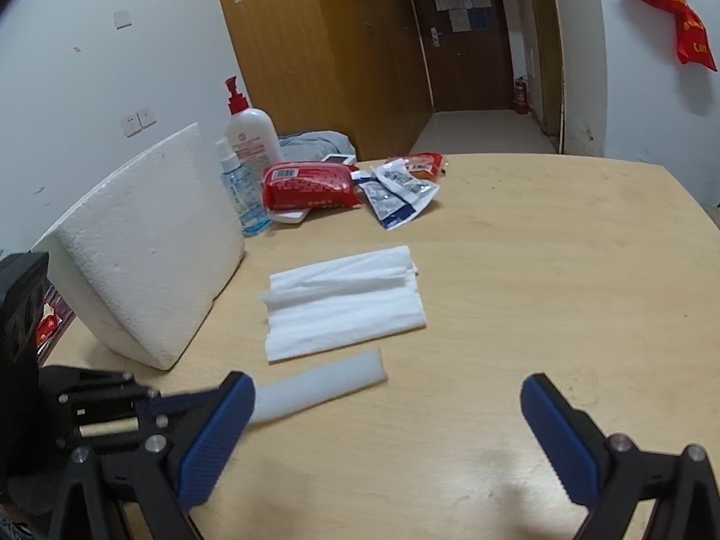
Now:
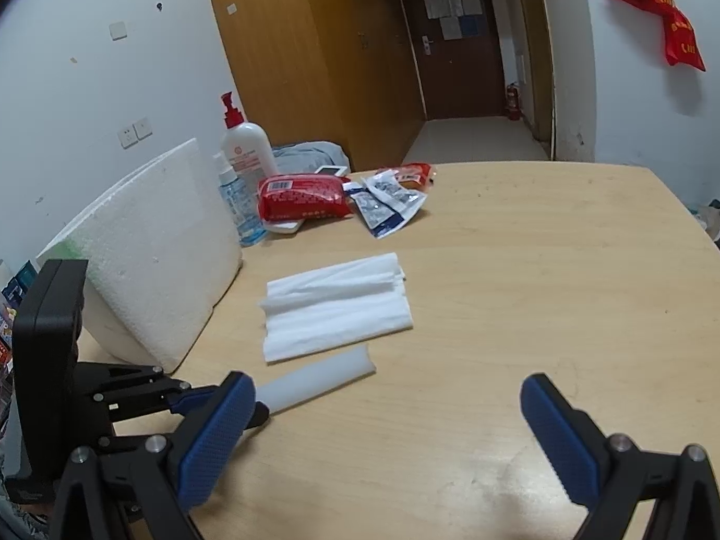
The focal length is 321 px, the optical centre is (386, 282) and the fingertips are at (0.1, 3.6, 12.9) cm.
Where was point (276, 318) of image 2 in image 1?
[279, 313]
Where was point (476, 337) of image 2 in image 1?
[489, 339]
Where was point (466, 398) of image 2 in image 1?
[478, 404]
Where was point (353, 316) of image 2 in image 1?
[361, 313]
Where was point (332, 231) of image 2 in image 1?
[340, 222]
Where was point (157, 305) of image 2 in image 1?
[154, 299]
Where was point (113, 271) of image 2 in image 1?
[107, 263]
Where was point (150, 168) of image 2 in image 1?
[147, 154]
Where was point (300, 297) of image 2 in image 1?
[305, 291]
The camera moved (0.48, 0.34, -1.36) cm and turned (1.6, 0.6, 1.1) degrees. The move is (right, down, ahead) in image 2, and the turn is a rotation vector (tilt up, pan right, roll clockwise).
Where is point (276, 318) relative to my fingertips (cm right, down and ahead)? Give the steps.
In image 1: (279, 313)
Lens distortion: small
Corrected for the turn = (279, 313) rotated by (-1.6, -0.6, -1.1) degrees = (276, 324)
Shift in y = 324 − 318 = 6 px, too small to triangulate
Depth ≈ 25.7 cm
Right of the camera ≈ -9.3 cm
Down from the camera ≈ 2.9 cm
From the fingertips = (right, down, depth) − fingertips = (-9.3, 2.9, 25.7) − (0.1, 3.6, 12.9) = (-9.4, -0.7, 12.8) cm
Would the fingertips close on that exact spot? no
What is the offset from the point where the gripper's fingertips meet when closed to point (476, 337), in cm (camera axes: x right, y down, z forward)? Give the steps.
In image 1: (489, 339)
Lens distortion: too large to triangulate
Depth ≈ 21.2 cm
Right of the camera ≈ 6.1 cm
Down from the camera ≈ 3.7 cm
From the fingertips = (right, down, depth) − fingertips = (6.1, 3.7, 21.2) − (0.1, 3.6, 12.9) = (6.0, 0.1, 8.3) cm
Would the fingertips close on that exact spot? no
